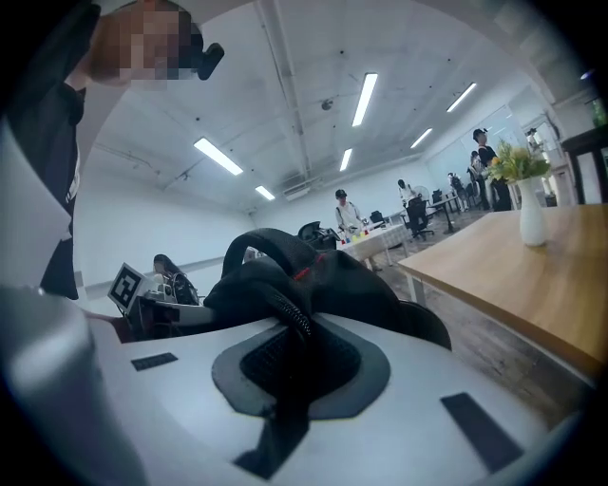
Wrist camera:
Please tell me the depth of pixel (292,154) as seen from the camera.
Around 363.2 centimeters
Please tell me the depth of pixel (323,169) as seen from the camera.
Around 499.1 centimeters
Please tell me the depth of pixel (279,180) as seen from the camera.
Around 474.8 centimeters
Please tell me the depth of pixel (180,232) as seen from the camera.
Around 246.0 centimeters
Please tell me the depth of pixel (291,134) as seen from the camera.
Around 285.8 centimeters
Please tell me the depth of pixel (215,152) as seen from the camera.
Around 179.9 centimeters
